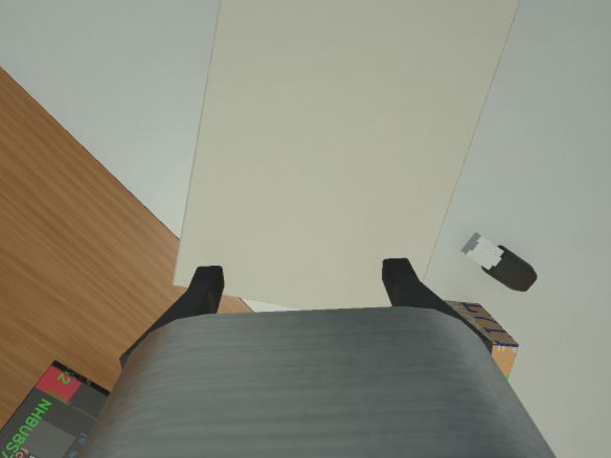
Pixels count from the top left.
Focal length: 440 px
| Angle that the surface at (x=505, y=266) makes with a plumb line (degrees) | 88 |
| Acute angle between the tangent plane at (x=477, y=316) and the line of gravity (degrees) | 0 |
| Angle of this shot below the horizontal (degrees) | 73 |
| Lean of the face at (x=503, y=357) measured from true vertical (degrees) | 90 |
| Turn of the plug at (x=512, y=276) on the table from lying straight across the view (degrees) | 34 |
